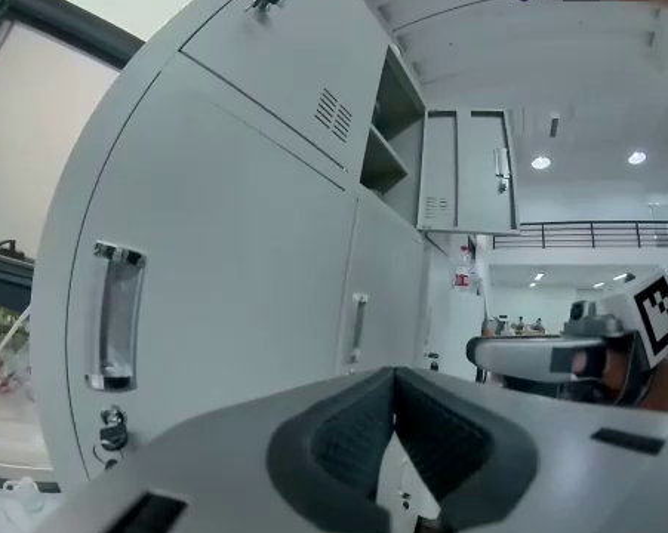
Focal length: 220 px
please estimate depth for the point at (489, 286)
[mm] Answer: Roughly 5584 millimeters
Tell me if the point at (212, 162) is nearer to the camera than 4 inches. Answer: No
